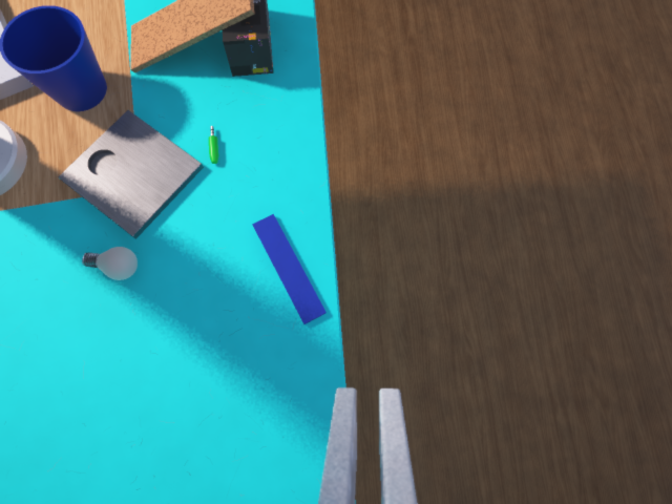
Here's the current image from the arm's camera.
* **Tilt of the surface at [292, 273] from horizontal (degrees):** 0°
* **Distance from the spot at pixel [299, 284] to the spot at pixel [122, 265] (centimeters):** 16.4 centimetres
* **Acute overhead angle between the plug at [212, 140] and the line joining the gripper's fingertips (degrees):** 82°
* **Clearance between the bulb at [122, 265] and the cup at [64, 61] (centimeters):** 16.5 centimetres
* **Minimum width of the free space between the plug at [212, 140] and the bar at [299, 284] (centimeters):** 7.9 centimetres
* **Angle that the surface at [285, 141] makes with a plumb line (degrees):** 90°
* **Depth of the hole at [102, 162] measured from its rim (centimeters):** 0.7 centimetres
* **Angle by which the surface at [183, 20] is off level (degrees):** 27°
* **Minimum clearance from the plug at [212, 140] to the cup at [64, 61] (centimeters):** 12.3 centimetres
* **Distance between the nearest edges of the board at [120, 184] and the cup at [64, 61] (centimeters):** 3.5 centimetres
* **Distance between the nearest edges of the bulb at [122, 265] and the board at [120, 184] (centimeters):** 1.5 centimetres
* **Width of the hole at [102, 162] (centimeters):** 3.0 centimetres
